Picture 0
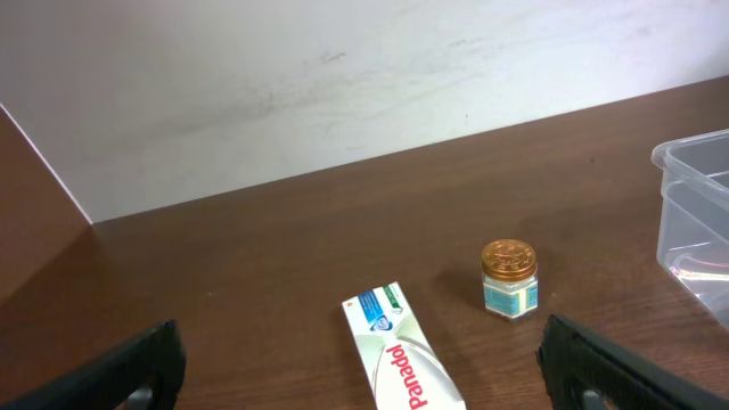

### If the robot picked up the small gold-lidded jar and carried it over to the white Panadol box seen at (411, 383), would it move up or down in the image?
down

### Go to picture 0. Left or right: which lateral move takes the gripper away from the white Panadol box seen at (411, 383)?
left

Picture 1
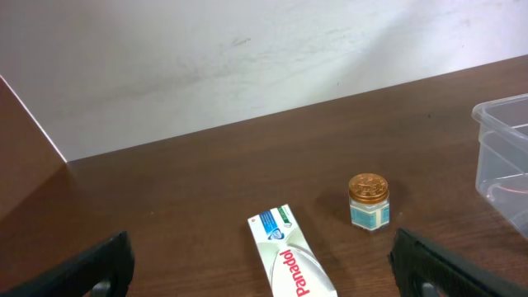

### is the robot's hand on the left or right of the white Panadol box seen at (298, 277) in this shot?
left

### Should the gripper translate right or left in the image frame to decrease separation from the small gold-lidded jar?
right

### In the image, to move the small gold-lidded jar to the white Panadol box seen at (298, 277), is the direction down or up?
down

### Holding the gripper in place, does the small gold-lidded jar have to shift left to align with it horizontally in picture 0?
yes

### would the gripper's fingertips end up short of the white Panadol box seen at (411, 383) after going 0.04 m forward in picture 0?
yes

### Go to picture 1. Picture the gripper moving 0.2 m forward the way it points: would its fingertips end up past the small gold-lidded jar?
yes

